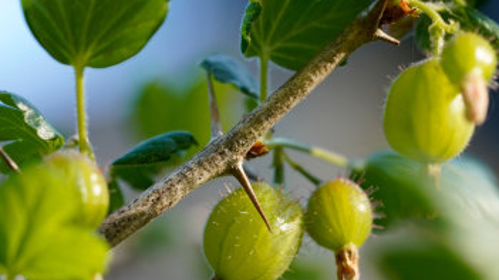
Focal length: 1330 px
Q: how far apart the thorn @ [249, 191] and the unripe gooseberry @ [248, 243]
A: 0.9 centimetres
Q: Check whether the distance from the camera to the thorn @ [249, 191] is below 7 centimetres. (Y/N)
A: N
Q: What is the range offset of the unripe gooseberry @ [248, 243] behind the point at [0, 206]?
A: 3.2 centimetres
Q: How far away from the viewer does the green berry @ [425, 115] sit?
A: 16.6 centimetres
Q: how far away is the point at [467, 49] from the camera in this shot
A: 16.3 centimetres
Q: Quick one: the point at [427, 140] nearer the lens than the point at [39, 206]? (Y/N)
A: N
